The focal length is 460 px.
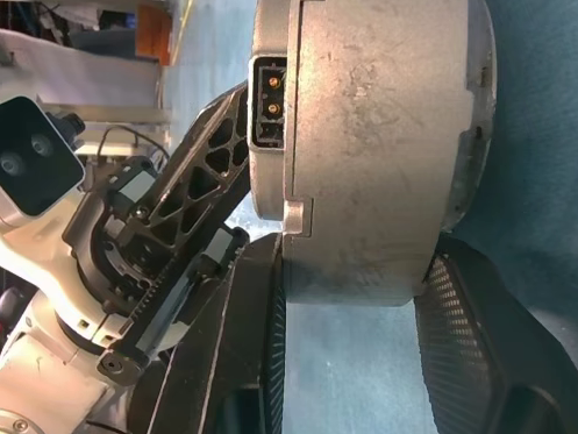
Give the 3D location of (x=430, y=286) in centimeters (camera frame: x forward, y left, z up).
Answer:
(8.3, -2.6, -1.3)

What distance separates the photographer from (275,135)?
86 millimetres

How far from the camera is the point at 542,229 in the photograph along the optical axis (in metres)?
0.094

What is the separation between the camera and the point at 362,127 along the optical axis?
0.233 feet

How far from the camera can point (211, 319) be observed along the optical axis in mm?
72

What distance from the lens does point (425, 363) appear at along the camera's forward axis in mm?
89

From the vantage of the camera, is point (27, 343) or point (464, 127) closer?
point (464, 127)

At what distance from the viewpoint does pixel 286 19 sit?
85mm

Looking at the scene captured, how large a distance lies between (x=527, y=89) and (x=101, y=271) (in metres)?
0.135

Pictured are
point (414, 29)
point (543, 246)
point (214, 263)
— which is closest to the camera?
point (414, 29)

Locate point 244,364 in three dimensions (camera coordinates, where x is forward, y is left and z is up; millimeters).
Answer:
(64, 6, -20)

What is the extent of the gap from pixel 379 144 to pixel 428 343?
39 millimetres

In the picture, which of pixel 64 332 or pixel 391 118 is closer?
pixel 391 118

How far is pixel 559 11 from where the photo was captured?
0.088m

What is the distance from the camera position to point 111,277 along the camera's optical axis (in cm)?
15.6

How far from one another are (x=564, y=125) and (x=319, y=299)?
0.059 meters

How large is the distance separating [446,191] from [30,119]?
15.1 cm

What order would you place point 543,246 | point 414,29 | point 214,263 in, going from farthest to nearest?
1. point 214,263
2. point 543,246
3. point 414,29

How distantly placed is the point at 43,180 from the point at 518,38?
0.152 meters

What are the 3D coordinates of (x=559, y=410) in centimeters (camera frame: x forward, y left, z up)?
(5.7, -3.4, -2.4)

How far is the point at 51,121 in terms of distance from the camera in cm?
17.4

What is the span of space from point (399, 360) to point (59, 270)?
0.380 feet

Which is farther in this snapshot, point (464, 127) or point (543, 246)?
point (543, 246)
